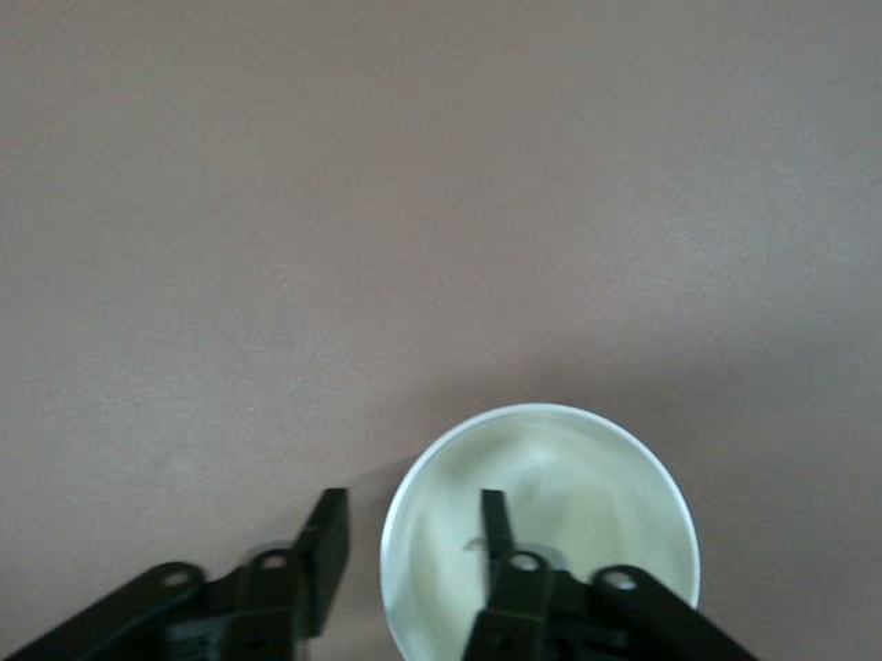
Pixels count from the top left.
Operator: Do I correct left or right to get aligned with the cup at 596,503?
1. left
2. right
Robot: 2. right
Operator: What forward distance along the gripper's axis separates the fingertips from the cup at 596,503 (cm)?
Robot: 1.3 cm
